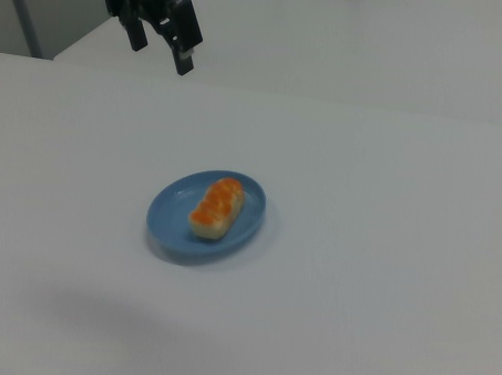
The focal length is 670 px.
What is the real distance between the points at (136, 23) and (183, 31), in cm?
12.1
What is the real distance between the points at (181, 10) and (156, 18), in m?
0.042
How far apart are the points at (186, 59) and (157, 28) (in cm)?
5.0
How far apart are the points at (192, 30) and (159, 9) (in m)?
0.044
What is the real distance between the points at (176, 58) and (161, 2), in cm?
7.1
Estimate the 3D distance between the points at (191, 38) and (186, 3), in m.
0.042
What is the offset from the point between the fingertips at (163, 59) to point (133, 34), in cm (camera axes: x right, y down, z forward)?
-3.9, -3.2, 0.8
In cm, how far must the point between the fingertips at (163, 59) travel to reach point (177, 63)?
5.1
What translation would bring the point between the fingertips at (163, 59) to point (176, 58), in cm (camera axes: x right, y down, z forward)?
2.3, 0.4, -5.0
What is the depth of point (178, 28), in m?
0.746
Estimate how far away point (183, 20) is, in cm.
74.5
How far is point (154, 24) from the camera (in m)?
0.771
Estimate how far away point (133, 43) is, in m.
0.854
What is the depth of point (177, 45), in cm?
77.3
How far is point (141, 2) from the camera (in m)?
0.765
